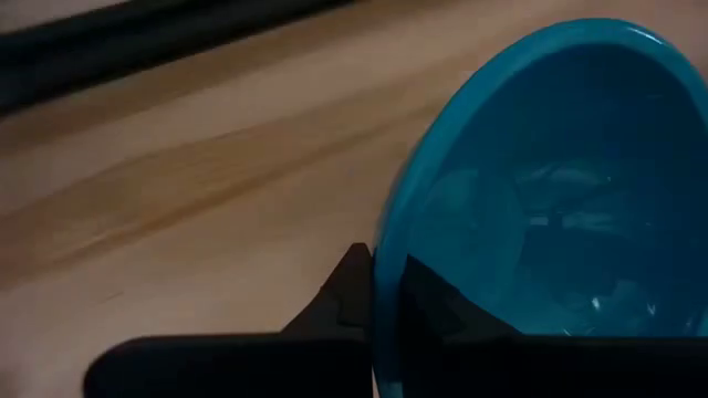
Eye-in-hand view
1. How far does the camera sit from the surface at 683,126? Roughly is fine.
125mm
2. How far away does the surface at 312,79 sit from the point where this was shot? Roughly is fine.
175mm
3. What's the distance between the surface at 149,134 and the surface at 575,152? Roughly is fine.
175mm
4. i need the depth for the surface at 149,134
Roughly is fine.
156mm
